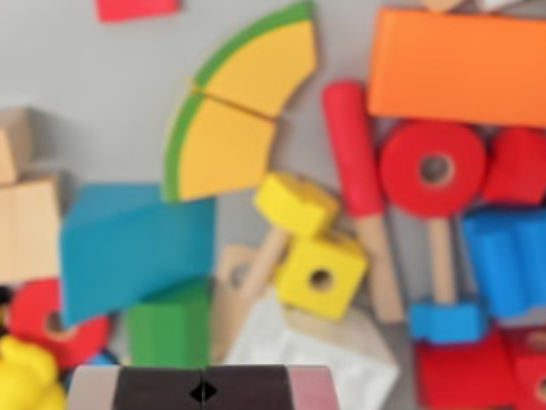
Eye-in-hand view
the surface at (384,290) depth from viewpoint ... 40.5 cm.
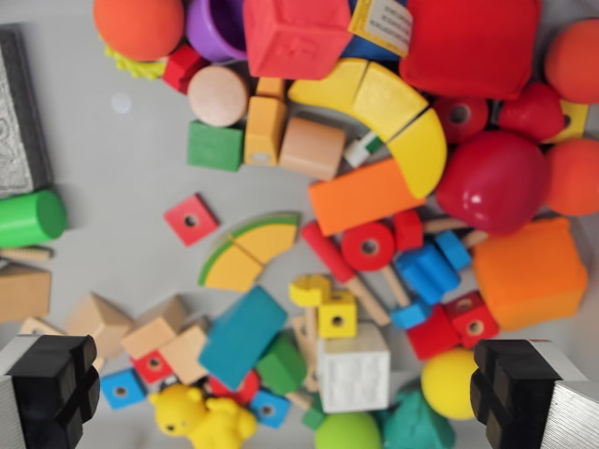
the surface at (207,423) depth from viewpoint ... 44.0 cm.
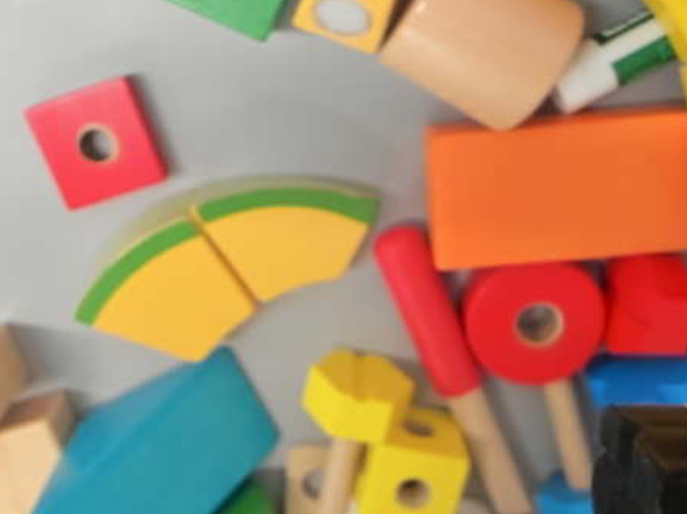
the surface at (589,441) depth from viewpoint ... 30.1 cm.
